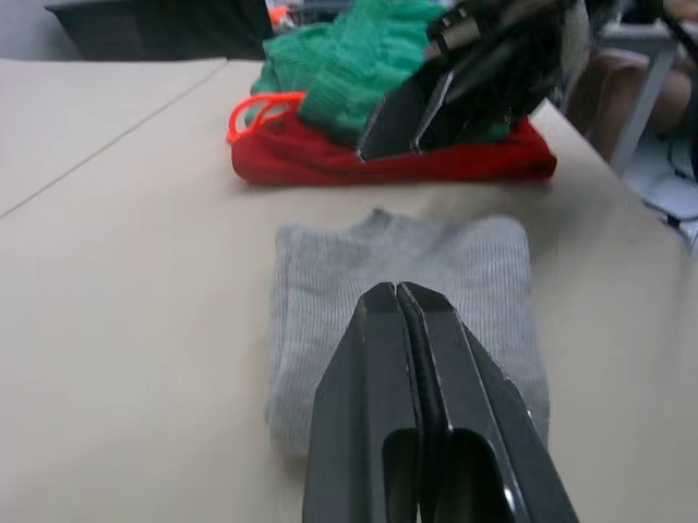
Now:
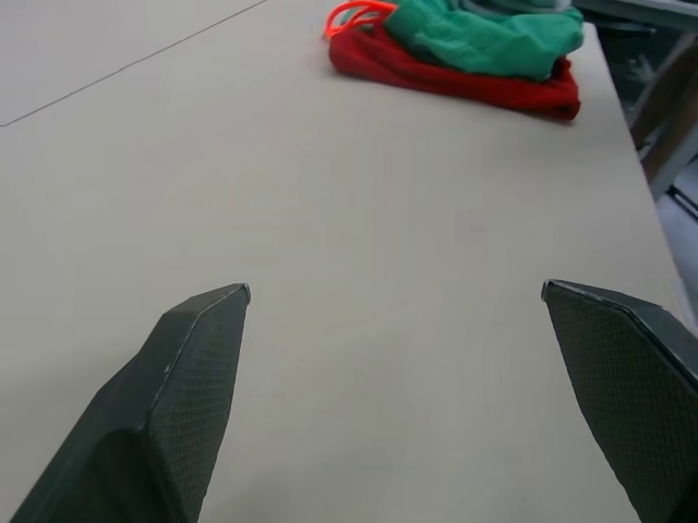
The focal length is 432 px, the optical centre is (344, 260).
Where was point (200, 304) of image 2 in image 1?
on the gripper
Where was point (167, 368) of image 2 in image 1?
on the gripper
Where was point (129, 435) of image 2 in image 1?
on the gripper
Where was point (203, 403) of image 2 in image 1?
on the gripper
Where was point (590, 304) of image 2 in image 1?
on the gripper
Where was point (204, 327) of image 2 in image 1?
on the gripper
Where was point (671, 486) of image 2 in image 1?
on the gripper
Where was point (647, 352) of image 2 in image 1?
on the gripper
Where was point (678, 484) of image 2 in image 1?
on the gripper
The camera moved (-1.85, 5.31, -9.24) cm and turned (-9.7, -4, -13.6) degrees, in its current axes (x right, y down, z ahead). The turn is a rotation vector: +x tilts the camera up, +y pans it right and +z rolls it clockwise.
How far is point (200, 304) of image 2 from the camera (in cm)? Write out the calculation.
Same point in image 1: it moves with the camera, so can't triangulate
Depth by eye: about 8.0 cm
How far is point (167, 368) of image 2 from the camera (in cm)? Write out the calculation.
Same point in image 1: it moves with the camera, so can't triangulate
Depth by eye: about 6.1 cm
